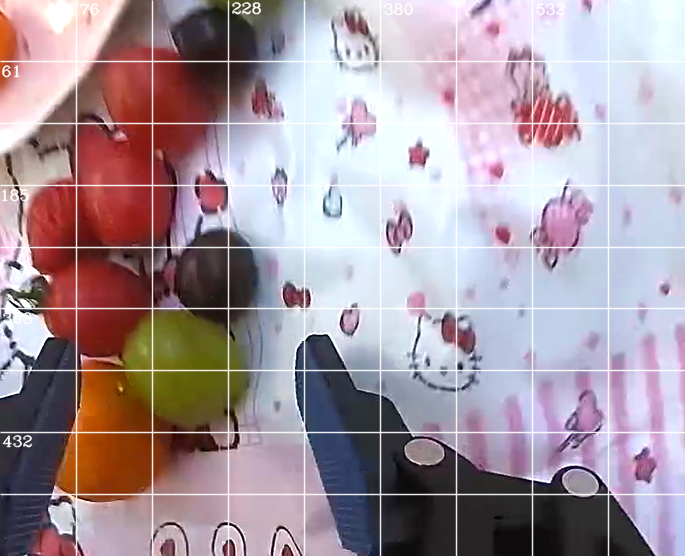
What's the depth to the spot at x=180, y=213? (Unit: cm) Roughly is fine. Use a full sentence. Seen from the camera, the spot at x=180, y=213 lies at a depth of 16 cm.
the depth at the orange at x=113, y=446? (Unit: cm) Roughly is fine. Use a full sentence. Looking through the camera, the orange at x=113, y=446 is about 14 cm away.
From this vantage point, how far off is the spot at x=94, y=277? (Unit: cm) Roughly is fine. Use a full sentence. The distance from the camera to the spot at x=94, y=277 is 14 cm.
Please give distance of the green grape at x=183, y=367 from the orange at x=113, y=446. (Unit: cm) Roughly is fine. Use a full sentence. The straight-line distance between the green grape at x=183, y=367 and the orange at x=113, y=446 is 3 cm.
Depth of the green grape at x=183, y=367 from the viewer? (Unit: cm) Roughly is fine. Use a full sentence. Along the camera's viewing axis, the green grape at x=183, y=367 is 13 cm out.
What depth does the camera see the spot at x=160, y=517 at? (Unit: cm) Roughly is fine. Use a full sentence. In this image, the depth of the spot at x=160, y=517 is roughly 16 cm.
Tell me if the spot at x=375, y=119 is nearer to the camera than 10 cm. nope
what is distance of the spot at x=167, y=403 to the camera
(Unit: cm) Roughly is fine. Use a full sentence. Relative to the camera, the spot at x=167, y=403 sits at a depth of 14 cm.
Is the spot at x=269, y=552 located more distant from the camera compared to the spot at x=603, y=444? yep
